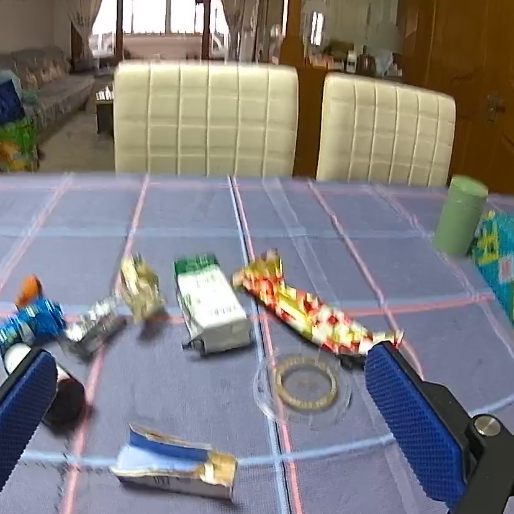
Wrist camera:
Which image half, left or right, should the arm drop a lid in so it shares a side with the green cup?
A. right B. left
A
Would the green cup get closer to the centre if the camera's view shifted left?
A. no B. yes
A
